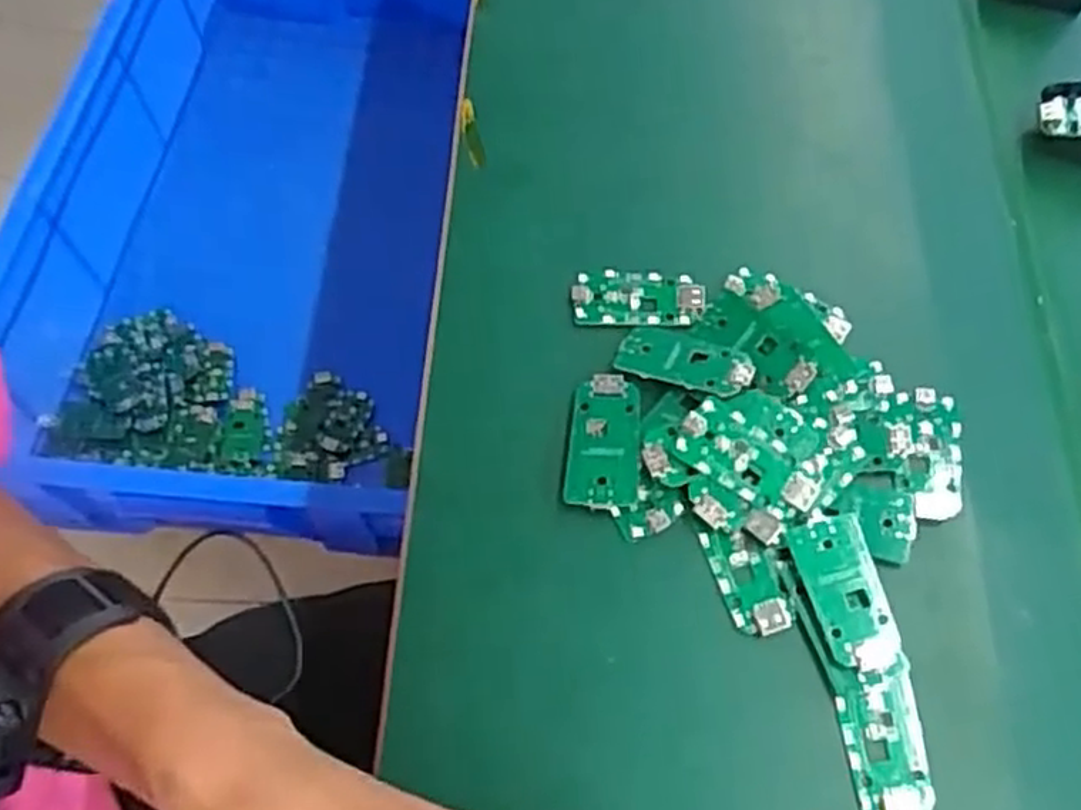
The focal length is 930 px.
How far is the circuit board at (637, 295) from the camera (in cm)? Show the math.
Endpoints: (568, 298), (706, 298)
True size ≈ 6.8 cm
Size in pixels = 706 − 568 = 138 px
Depth = focal length × true size ÷ size in pixels = 930 × 6.8 ÷ 138 = 45.8 cm
